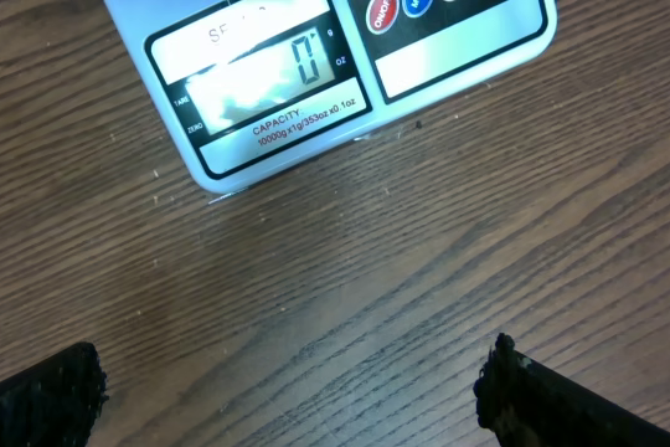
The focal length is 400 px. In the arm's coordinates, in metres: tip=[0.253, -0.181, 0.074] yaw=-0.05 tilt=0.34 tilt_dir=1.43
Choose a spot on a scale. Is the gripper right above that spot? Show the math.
Scale: at (278, 76)
Spot straight below the gripper: (292, 278)
Gap right in the image ≈ -0.006 m
Gap up in the image ≈ 0.082 m
Image right, in the arm's axes = (cos(yaw), sin(yaw)) = (cos(-0.05), sin(-0.05)) = (0.999, -0.050)
Image up, in the arm's axes = (-sin(yaw), cos(yaw)) = (0.050, 0.999)
Move = gap right × image right + gap up × image up = -0.006 × (0.999, -0.050) + 0.082 × (0.050, 0.999) = (-0.002, 0.082) m
New position = tip + move = (0.253, -0.181) + (-0.002, 0.082) = (0.251, -0.099) m
Length of the move = √((-0.002)² + 0.082²) = 0.082 m
Lined up (within 0.02 m)? 0.082 ≥ 0.02, so no
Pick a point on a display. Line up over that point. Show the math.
Display: at (245, 86)
Spot straight below the gripper: (292, 278)
Gap right in the image ≈ -0.019 m
Gap up in the image ≈ 0.078 m
Image right, in the arm's axes = (cos(yaw), sin(yaw)) = (cos(-0.05), sin(-0.05)) = (0.999, -0.050)
Image up, in the arm's axes = (-sin(yaw), cos(yaw)) = (0.050, 0.999)
Move = gap right × image right + gap up × image up = -0.019 × (0.999, -0.050) + 0.078 × (0.050, 0.999) = (-0.015, 0.079) m
New position = tip + move = (0.253, -0.181) + (-0.015, 0.079) = (0.238, -0.102) m
Length of the move = √((-0.015)² + 0.079²) = 0.080 m
Lined up to begin with (within 0.02 m)? 0.080 ≥ 0.02, so no
